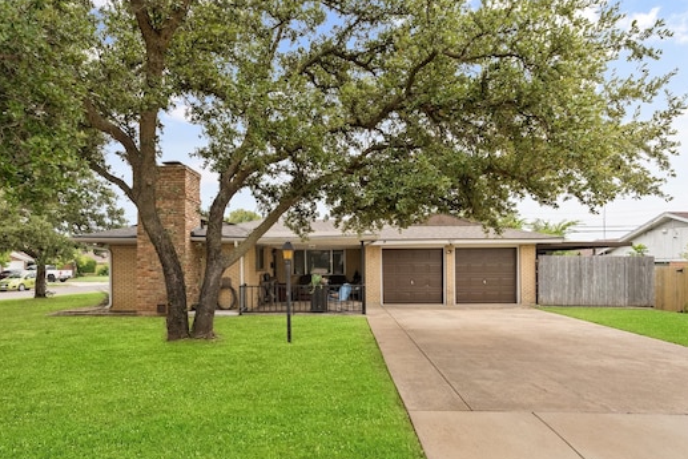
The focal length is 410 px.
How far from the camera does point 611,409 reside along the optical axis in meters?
4.40

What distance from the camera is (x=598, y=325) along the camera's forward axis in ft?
34.3

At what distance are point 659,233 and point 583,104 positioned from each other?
2235 centimetres

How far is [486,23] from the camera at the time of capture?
6.73m

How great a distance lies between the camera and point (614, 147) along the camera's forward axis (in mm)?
7183

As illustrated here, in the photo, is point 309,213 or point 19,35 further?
point 309,213

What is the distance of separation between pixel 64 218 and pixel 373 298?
18.4m

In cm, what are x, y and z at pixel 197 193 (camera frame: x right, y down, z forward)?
(-499, -121, 1390)

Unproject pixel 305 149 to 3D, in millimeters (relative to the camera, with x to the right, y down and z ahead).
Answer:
(-686, -1389, 7259)

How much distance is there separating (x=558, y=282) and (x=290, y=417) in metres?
14.2

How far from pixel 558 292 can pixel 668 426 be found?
12.3 meters

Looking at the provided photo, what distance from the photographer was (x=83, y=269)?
51.9 m

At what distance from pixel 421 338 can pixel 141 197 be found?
20.6ft

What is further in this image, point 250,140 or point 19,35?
point 250,140

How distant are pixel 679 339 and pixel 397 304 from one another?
8636mm

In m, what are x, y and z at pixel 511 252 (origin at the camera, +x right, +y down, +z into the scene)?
(6.28, 0.88, 15.58)

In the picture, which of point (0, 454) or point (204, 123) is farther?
point (204, 123)

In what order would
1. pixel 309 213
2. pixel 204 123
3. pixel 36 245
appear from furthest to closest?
pixel 36 245 → pixel 309 213 → pixel 204 123

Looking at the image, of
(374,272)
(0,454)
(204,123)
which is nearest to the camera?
(0,454)

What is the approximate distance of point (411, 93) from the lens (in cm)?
785

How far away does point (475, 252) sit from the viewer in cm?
1562

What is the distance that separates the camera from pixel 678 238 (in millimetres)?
21917

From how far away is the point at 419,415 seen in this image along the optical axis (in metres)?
4.06
